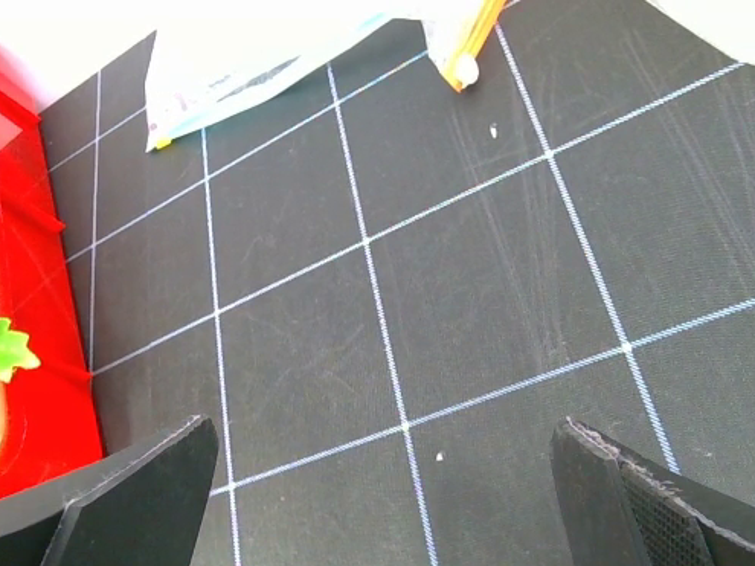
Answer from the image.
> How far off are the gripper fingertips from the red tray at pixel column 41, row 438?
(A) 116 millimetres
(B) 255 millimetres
B
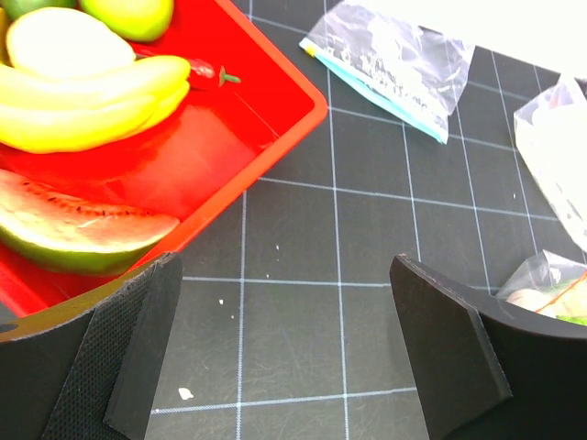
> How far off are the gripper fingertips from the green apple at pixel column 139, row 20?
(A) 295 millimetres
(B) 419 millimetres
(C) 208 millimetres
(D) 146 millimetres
A
